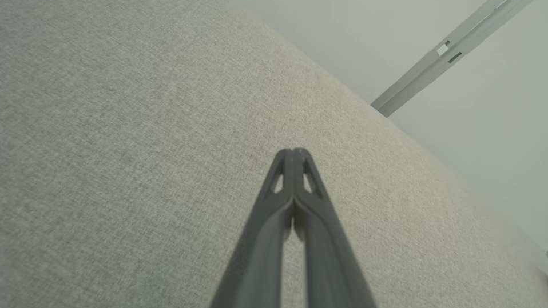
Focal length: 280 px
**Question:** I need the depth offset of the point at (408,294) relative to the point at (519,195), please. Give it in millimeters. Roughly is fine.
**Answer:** About -648 mm.

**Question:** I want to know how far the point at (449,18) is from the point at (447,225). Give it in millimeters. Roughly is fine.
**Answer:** I'd say 521 mm.

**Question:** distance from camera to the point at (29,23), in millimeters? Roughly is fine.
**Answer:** 184 mm or so.

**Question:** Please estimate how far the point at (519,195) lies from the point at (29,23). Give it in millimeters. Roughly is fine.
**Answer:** Just about 1228 mm.

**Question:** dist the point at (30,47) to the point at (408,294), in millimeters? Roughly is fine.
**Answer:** Looks like 333 mm.

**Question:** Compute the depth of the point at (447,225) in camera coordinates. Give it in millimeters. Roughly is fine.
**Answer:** 336 mm.

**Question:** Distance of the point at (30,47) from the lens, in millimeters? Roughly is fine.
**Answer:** That's 174 mm.

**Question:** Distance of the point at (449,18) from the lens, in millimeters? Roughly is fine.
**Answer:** The camera is 604 mm from the point at (449,18).

